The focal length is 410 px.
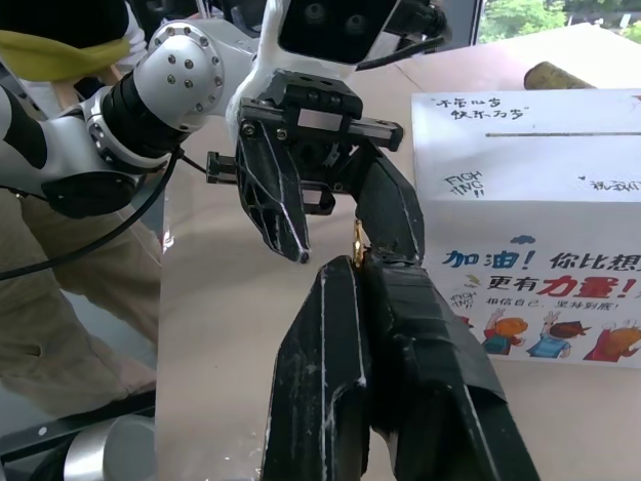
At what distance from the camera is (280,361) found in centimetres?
6.3

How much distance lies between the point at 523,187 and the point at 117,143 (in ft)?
0.864

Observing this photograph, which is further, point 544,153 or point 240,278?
point 240,278

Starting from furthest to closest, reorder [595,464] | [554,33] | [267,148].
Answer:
[554,33] > [595,464] > [267,148]

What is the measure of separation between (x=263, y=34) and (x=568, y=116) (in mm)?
196

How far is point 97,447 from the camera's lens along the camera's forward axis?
36.0 cm

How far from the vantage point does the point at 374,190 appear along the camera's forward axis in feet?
0.625

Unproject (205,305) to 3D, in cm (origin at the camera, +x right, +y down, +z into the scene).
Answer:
(-9.8, 5.5, 34.1)

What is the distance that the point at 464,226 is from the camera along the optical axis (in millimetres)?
225

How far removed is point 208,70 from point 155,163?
9.6cm

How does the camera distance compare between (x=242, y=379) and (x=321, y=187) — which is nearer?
(x=321, y=187)

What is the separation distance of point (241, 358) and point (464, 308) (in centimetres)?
16.6

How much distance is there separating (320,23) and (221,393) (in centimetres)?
24.3

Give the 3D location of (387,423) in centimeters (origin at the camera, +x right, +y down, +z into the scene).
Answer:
(1.1, 3.0, 6.6)

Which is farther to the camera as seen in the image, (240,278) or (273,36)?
(240,278)

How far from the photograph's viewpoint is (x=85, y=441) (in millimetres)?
368

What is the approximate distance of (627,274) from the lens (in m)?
0.225

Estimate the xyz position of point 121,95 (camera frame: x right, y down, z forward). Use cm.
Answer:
(-13.3, -9.7, 26.3)

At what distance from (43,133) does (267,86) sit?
188 millimetres

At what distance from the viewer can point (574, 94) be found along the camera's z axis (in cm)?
26.3

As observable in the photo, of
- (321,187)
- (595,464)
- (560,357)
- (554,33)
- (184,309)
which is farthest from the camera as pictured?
(554,33)

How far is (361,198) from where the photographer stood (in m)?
0.203

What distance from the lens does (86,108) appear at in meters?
0.282
